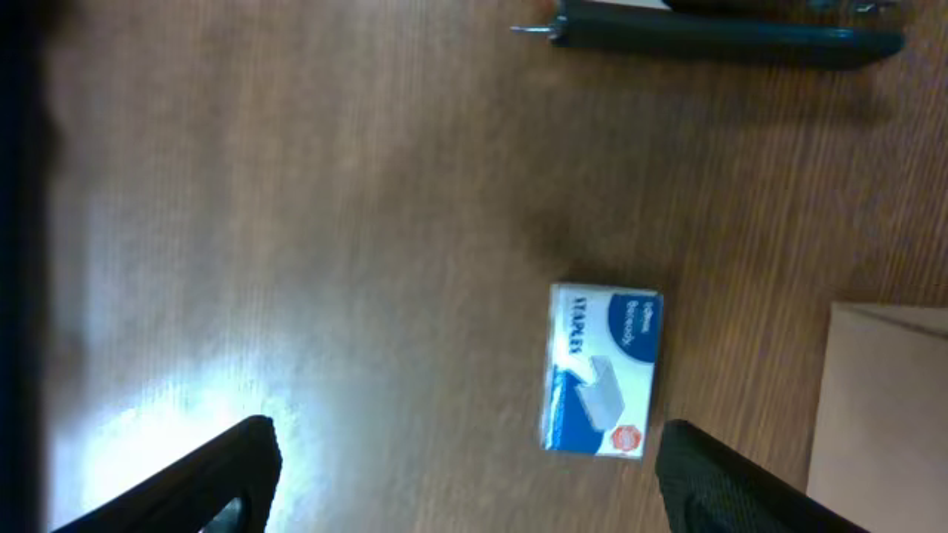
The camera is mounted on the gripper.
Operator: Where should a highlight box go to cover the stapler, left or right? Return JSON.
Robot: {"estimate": "right"}
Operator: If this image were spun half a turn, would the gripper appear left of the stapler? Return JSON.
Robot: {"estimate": "no"}
